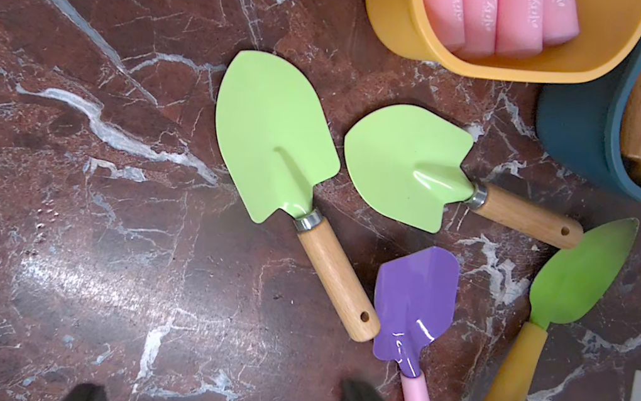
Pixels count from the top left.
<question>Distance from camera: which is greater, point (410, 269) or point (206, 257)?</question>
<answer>It's point (410, 269).</answer>
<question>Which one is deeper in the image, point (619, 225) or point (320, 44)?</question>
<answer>My answer is point (619, 225).</answer>
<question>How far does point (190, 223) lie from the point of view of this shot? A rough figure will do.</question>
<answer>Point (190, 223) sits about 26 cm away.</answer>
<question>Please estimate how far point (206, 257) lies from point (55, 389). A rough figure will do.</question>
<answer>Roughly 13 cm.</answer>
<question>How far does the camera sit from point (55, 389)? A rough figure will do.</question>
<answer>25 cm from the camera.</answer>
